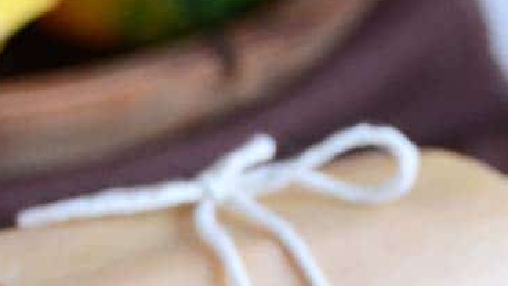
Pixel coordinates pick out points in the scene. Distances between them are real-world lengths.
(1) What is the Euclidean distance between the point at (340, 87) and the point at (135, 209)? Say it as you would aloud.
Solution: Twenty-one centimetres.
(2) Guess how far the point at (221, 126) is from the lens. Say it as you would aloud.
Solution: Eighty-one centimetres.
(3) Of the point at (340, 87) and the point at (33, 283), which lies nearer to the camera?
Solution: The point at (33, 283).
